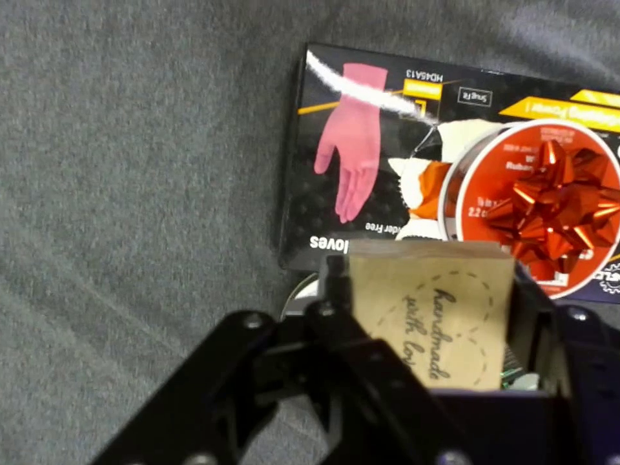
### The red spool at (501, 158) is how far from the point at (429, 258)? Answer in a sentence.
The 3D distance between the point at (429, 258) and the red spool at (501, 158) comes to 4.8 inches.

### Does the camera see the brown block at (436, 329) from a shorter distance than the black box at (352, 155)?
yes

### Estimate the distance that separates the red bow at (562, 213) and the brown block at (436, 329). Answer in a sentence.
Measured in 3D, the distance from the red bow at (562, 213) to the brown block at (436, 329) is 5.4 inches.

